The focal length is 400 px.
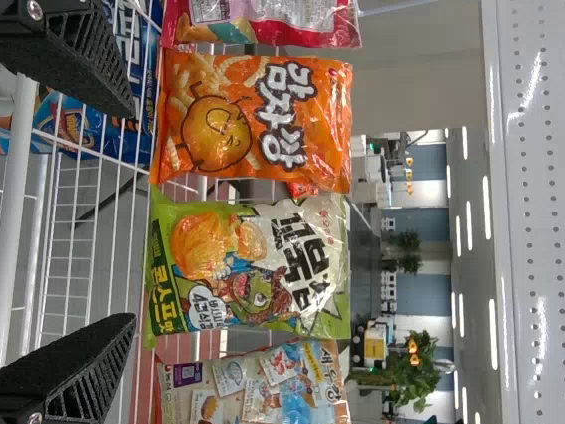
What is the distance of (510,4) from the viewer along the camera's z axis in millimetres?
437

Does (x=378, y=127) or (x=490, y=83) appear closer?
(x=490, y=83)

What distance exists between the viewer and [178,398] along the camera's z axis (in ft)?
1.26

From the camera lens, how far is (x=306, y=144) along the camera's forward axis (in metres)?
0.43

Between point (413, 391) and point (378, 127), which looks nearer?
point (378, 127)

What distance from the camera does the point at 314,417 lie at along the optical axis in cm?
39.5

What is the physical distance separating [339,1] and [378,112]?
168.5 centimetres

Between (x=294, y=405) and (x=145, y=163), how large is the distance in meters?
0.33

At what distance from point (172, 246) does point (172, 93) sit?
16.4 cm

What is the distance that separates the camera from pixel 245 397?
1.270 ft

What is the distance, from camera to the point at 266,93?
1.398 feet

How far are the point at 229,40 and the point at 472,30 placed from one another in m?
1.40

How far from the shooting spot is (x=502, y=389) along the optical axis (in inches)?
15.13

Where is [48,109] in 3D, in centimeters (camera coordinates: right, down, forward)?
(-25.9, -11.4, 43.8)

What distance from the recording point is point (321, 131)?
1.426ft

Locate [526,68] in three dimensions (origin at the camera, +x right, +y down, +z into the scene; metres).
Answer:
(0.269, -0.159, 0.424)

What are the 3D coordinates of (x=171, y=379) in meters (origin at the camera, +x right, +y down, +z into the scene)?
(-0.111, 0.167, 0.391)

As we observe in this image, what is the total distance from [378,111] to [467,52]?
58.9cm

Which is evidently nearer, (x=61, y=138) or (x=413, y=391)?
(x=61, y=138)

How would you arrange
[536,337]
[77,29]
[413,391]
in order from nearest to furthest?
[77,29], [536,337], [413,391]

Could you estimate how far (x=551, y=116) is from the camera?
16.18 inches

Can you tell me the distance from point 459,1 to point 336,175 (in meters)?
1.46

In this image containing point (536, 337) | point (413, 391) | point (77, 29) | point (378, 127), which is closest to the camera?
point (77, 29)
